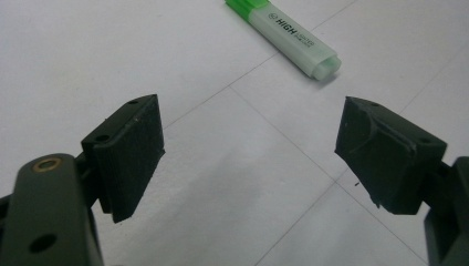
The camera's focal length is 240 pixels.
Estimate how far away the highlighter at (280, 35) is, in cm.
18.6
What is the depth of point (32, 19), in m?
0.208
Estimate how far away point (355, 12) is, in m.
0.209
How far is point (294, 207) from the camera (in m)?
0.127
